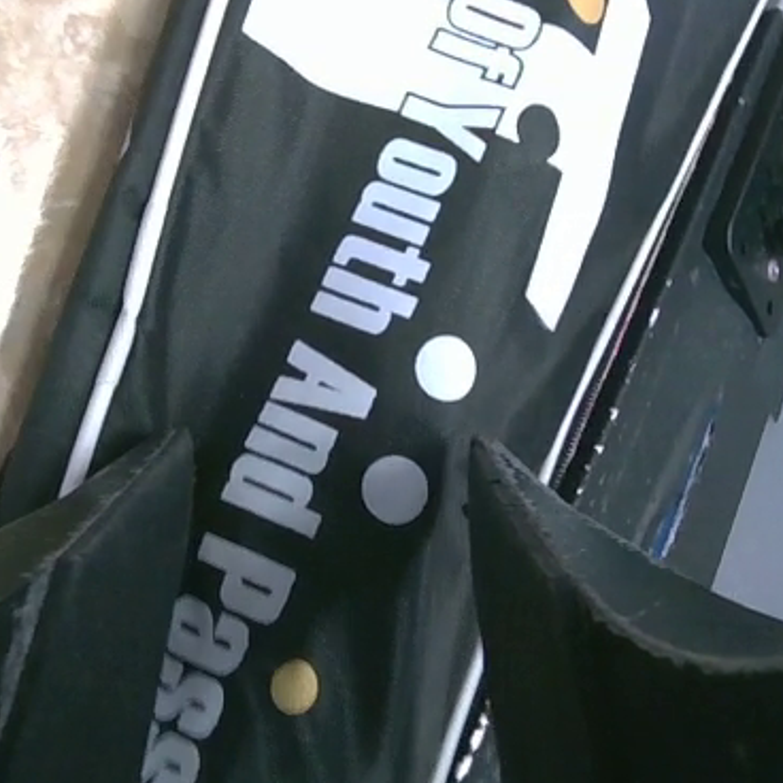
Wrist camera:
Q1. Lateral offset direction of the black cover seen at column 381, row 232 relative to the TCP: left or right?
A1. I'm going with right.

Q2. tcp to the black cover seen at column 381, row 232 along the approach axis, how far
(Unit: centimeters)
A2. The black cover seen at column 381, row 232 is 3.8 cm ahead.

